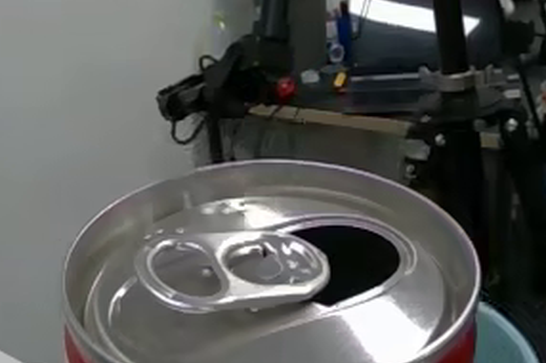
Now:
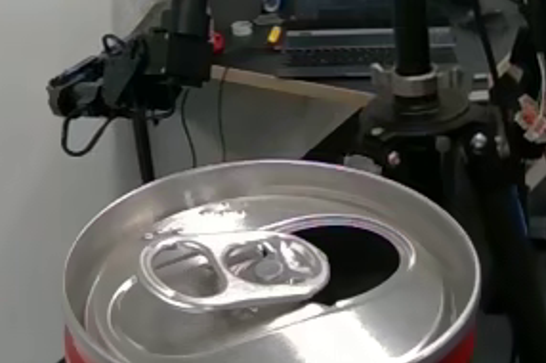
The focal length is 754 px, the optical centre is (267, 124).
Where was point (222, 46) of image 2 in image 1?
[293, 90]
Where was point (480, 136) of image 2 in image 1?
[512, 121]
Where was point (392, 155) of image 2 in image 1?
[438, 137]
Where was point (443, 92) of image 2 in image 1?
[480, 87]
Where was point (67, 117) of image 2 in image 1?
[174, 118]
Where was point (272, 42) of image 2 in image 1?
[337, 86]
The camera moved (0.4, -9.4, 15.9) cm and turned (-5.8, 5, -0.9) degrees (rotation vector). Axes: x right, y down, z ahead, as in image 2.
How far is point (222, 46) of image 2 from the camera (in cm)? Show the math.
Match in image 1: (293, 90)
Lens distortion: small
Without the rotation = (293, 90) rotated by (5.8, -5, 0.9) degrees = (228, 13)
Shift in y = 13 − 46 = -33 px
Pixels from centre = 13 − 124 = -111 px
Depth = (focal length × move down − pixels from centre × move ahead) ÷ shift = (754 × (-9.4) − (-111) × 15.9) ÷ (-33) = (-7087.6 − (-1764.9)) ÷ (-33) = -5322.7 ÷ (-33) = 161.3 cm
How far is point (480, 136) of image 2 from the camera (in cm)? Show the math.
Match in image 1: (512, 121)
Lens distortion: small
Without the rotation = (512, 121) rotated by (5.8, -5, 0.9) degrees = (443, 49)
Shift in y = 49 − 136 = -87 px
Pixels from centre = 49 − 124 = -75 px
Depth = (focal length × move down − pixels from centre × move ahead) ÷ shift = (754 × (-9.4) − (-75) × 15.9) ÷ (-87) = (-7087.6 − (-1192.5)) ÷ (-87) = -5895.1 ÷ (-87) = 67.8 cm
